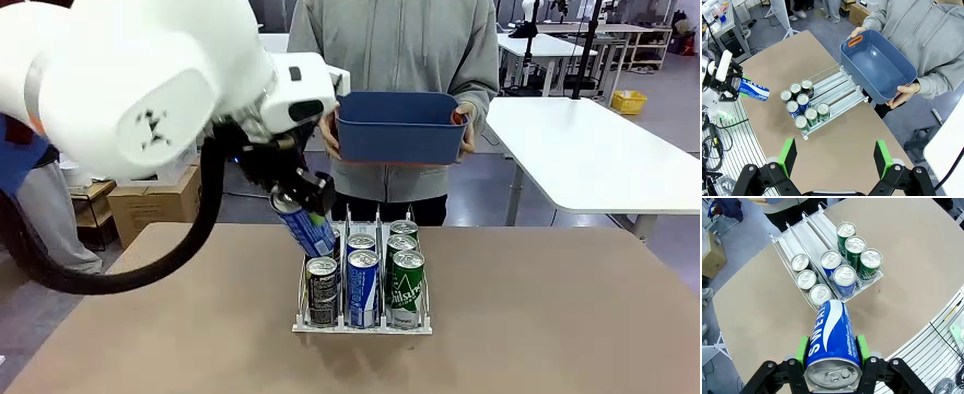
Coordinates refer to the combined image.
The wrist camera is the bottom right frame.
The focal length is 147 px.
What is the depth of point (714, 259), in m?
1.445
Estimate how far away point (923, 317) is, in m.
0.418
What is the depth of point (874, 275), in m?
0.386
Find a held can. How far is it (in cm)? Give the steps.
Position in the image: (832, 339)
Edges: (810, 344), (856, 346)
Size in the image = √((856 - 810)² + (346 - 344)²) = 46 px
True size ≈ 4.2 cm
Distance from the camera = focal length · true size / size in the image = 147 · 4.2 / 46 = 13.4 cm
